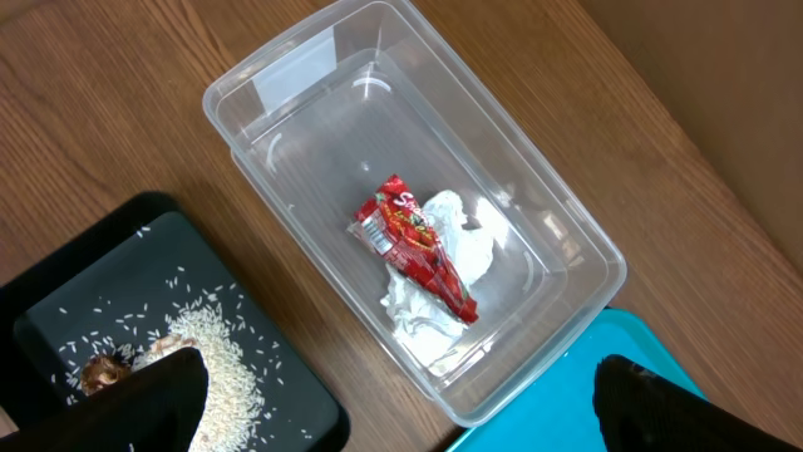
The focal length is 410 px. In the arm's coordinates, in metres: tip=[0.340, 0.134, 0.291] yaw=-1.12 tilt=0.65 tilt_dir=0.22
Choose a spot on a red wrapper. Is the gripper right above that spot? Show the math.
Red wrapper: at (394, 230)
Where the gripper would land: (347, 317)
Error right in the picture ≈ 0.033 m
Error up in the picture ≈ 0.073 m
Picture right, in the arm's axes = (cos(yaw), sin(yaw)) = (cos(-1.12), sin(-1.12)) = (0.436, -0.900)
Picture up, in the arm's axes = (-sin(yaw), cos(yaw)) = (0.900, 0.436)
Move = error right * picture right + error up * picture up = 0.033 * (0.436, -0.900) + 0.073 * (0.900, 0.436) = (0.080, 0.002) m
Target = tip + move = (0.340, 0.134) + (0.080, 0.002) = (0.420, 0.136) m
Length of the move = sqrt(0.080^2 + 0.002^2) = 0.080 m
Lined up (within 0.02 m)? 0.080 >= 0.02, so no
